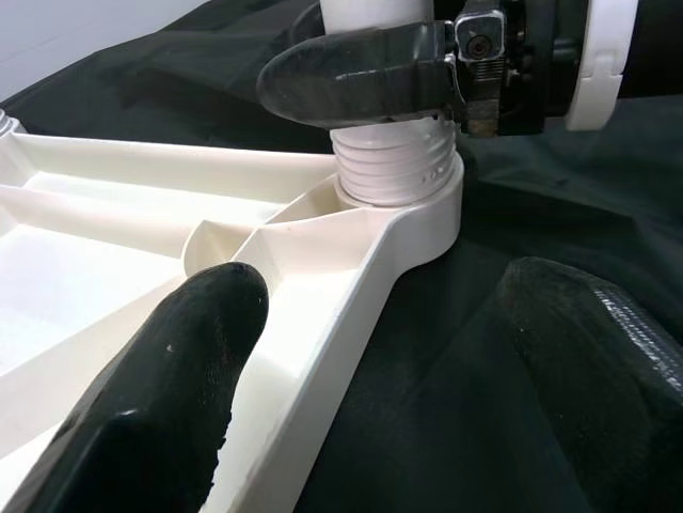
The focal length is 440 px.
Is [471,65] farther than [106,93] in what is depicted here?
No

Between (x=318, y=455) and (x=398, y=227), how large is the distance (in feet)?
0.270

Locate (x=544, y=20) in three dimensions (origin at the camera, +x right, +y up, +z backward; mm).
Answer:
(51, 61, -110)

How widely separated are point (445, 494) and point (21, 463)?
16.0 centimetres

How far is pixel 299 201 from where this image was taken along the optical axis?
0.580ft

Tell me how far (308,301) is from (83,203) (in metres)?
0.151

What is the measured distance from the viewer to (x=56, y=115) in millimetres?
396

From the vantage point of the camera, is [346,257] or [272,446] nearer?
[272,446]

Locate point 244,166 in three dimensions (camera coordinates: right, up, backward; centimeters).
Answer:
(-5.3, 4.8, -22.6)

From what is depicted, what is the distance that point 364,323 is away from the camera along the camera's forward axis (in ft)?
0.497

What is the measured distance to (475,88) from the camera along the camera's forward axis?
11.9 cm

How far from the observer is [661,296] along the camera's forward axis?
0.513 ft

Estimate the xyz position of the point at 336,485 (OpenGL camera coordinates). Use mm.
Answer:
(-3, -70, -131)

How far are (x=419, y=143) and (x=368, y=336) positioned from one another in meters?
0.070

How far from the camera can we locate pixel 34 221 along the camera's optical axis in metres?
0.270

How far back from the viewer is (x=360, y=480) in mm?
131

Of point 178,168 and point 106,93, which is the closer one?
point 178,168

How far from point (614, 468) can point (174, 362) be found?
0.067m

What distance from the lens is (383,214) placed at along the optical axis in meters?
0.157

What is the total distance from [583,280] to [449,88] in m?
0.068

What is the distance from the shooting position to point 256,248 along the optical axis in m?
0.171

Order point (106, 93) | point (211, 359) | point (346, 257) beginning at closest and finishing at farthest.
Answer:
point (211, 359) → point (346, 257) → point (106, 93)

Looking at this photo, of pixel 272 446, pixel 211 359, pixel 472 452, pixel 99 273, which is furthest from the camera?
pixel 99 273
